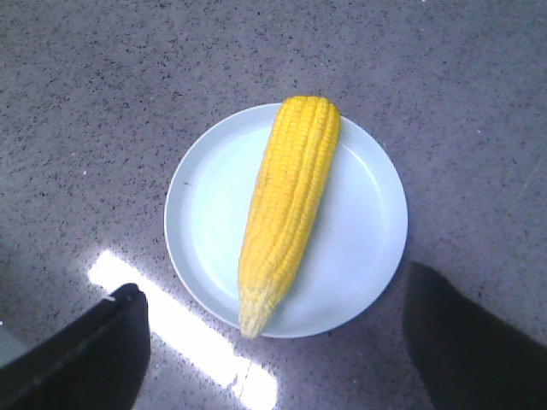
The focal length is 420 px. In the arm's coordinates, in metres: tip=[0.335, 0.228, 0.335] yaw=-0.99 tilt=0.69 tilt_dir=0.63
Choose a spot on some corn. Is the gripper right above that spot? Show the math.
Corn: pixel (286, 214)
Where the gripper would land: (293, 329)
Error right in the picture ≈ -0.001 m
Error up in the picture ≈ 0.075 m
Picture right, in the arm's axes = (cos(yaw), sin(yaw)) = (cos(-0.99), sin(-0.99)) = (0.549, -0.836)
Picture up, in the arm's axes = (-sin(yaw), cos(yaw)) = (0.836, 0.549)
Move = error right × picture right + error up × picture up = -0.001 × (0.549, -0.836) + 0.075 × (0.836, 0.549) = (0.062, 0.042) m
Target = tip + move = (0.335, 0.228) + (0.062, 0.042) = (0.397, 0.270) m
Length of the move = √(0.062² + 0.042²) = 0.075 m
Lined up (within 0.02 m)? 0.075 ≥ 0.02, so no
